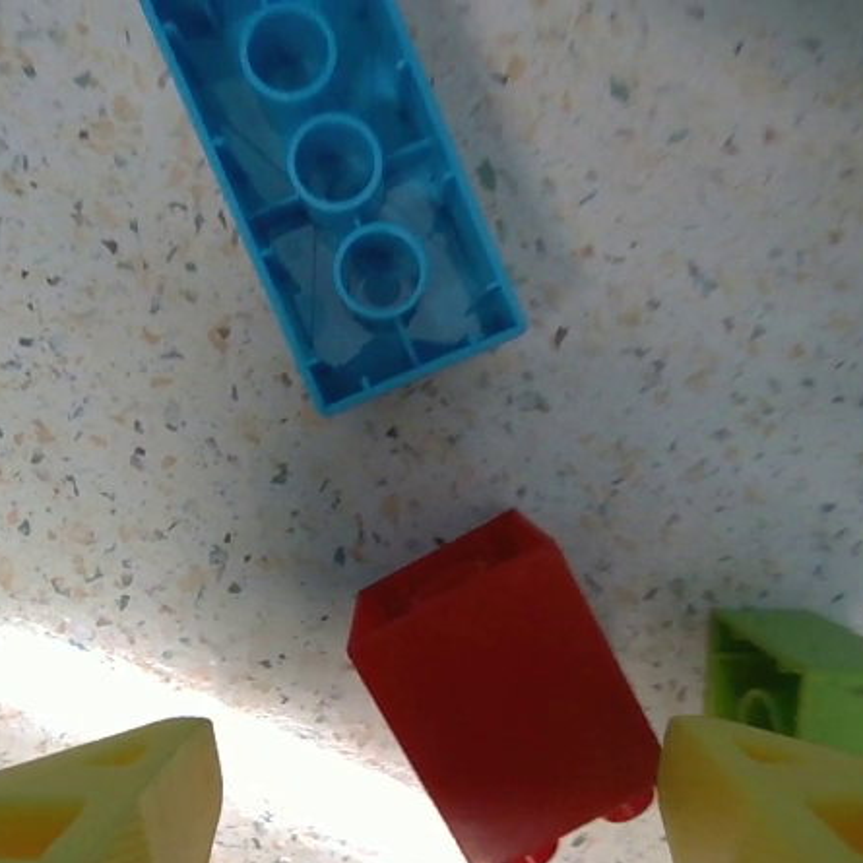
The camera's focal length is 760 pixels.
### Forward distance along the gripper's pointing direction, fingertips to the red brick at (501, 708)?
~0.3 inches

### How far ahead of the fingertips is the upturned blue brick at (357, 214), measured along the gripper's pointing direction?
~1.7 inches

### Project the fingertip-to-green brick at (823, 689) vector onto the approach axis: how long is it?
~0.5 inches

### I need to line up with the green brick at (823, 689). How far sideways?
2.1 inches right

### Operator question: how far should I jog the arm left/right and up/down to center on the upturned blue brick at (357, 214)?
0.5 inches left, 2.3 inches up

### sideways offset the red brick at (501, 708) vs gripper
0.3 inches right

